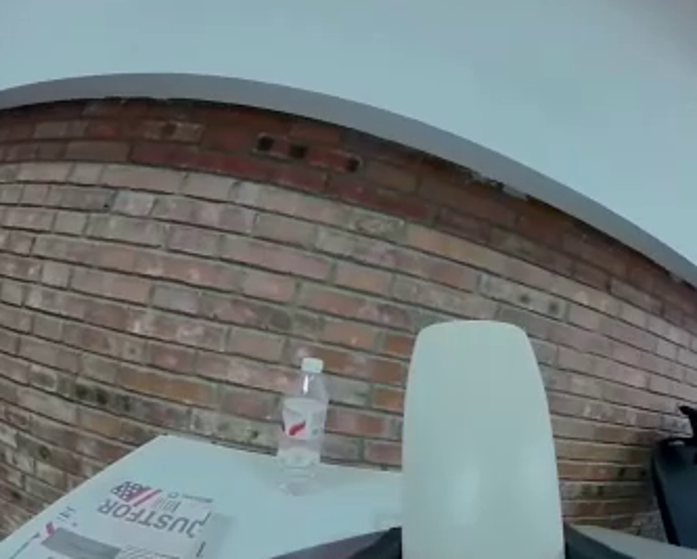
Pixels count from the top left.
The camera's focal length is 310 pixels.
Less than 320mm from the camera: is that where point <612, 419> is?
No.

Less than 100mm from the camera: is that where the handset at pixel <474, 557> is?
Yes.

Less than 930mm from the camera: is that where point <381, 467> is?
Yes.

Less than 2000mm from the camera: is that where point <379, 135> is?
Yes.

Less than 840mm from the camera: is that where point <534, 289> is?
Yes.

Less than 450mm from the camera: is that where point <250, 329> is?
No.

